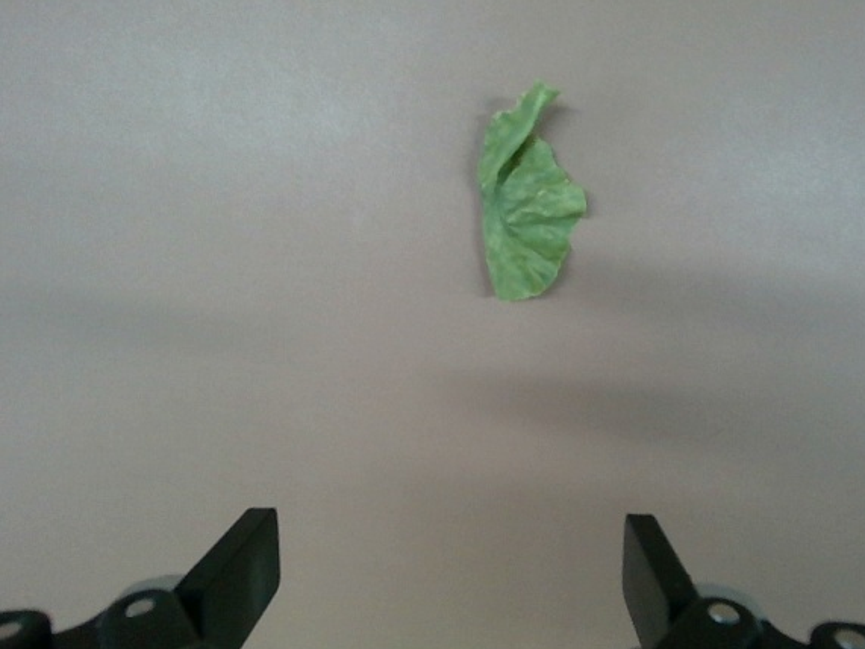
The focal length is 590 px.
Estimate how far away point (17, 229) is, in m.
0.403
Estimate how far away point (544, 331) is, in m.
0.432
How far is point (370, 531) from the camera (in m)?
0.464
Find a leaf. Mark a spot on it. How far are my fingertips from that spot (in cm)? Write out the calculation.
Where the fingertips would meet: at (452, 542), depth ≈ 16.4 cm
Leaf: at (533, 206), depth ≈ 39.7 cm
Ahead = object depth - fingertip depth = 39.7 - 16.4 = 23.3 cm
Right of the fingertips ≈ 4.0 cm
Down from the fingertips ≈ -13.9 cm
Distance = sqrt(ahead^2 + right^2 + down^2) = sqrt(23.3^2 + 4.0^2 + (-13.9)^2) = 27.4 cm
